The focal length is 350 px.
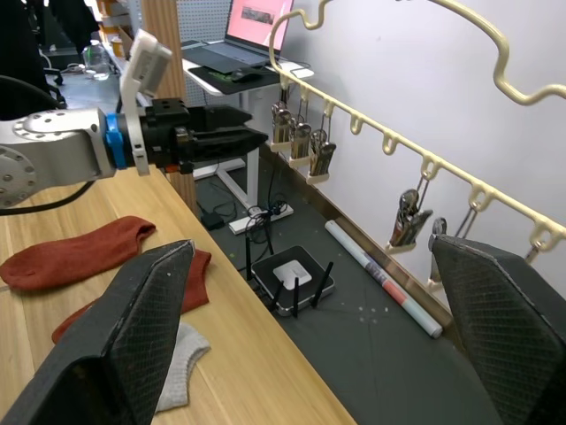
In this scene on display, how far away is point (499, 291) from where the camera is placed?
0.075 metres

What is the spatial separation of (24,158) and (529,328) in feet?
1.070

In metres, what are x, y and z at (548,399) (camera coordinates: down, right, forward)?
(0.035, 0.049, 0.063)

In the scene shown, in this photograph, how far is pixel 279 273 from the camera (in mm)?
1208

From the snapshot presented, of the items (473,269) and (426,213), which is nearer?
(473,269)

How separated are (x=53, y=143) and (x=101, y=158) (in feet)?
0.126

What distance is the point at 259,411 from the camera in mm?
337

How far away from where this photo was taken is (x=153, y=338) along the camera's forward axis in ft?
0.244

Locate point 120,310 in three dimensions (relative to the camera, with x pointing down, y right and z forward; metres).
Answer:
(0.019, -0.031, 0.065)

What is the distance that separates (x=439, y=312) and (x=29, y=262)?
109.4cm

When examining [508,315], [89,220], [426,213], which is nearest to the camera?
[508,315]

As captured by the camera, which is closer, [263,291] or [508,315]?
[508,315]

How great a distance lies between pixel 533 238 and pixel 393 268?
1077 mm

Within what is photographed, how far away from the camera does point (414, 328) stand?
44.46 inches

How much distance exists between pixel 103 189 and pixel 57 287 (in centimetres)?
20.9

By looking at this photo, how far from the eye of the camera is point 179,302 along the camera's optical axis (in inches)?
3.65

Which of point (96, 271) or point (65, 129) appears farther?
point (96, 271)

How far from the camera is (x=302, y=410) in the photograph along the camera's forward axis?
1.116 feet

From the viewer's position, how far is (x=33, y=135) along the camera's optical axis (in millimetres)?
271

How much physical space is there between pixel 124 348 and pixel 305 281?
1152mm

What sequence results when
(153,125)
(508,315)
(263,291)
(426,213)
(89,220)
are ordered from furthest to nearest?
1. (263,291)
2. (89,220)
3. (153,125)
4. (426,213)
5. (508,315)

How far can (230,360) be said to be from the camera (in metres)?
0.375

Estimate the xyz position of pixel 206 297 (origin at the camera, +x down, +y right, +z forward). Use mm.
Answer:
(108, -95, 432)
